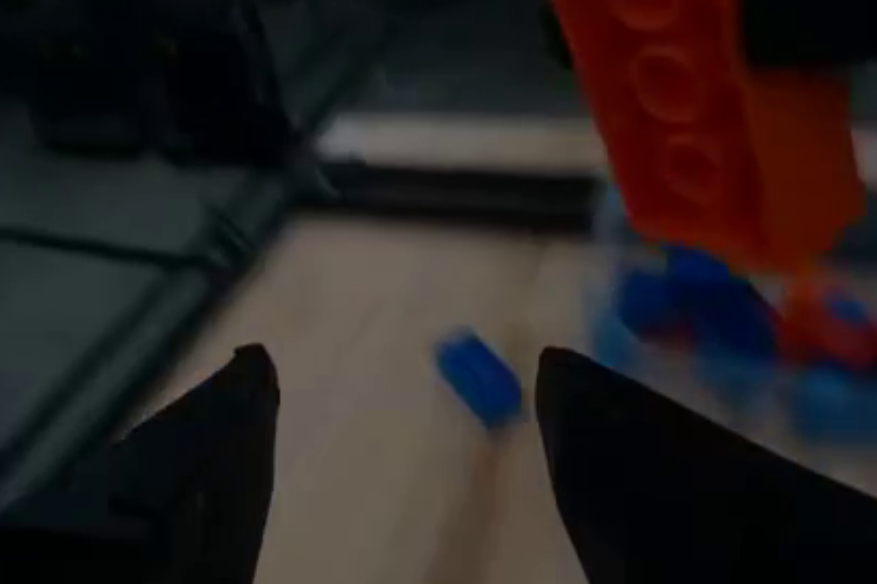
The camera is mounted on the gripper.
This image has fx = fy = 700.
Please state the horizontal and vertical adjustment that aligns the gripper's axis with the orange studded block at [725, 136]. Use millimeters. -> 44 mm to the right, then 38 mm up
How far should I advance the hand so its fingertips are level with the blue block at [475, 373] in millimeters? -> around 312 mm
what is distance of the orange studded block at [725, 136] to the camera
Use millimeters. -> around 100 mm
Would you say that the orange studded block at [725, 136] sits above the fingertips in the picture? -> yes
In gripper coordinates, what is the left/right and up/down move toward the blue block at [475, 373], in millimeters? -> 69 mm to the right, then 170 mm down
